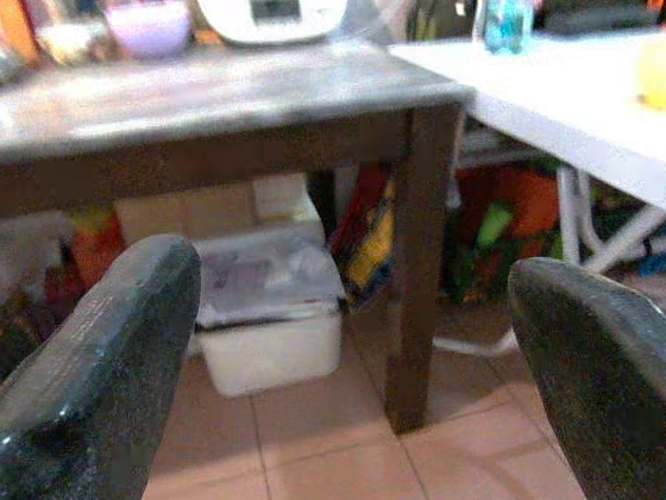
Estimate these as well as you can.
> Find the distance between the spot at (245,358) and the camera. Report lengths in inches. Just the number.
39.8
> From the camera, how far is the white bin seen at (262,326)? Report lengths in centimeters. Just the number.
96.0
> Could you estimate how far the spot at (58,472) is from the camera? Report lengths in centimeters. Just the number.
5.6
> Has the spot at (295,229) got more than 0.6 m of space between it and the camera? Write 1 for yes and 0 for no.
1
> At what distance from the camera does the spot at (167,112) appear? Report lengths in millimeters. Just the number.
548
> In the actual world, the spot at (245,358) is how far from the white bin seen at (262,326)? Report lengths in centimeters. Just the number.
9.9
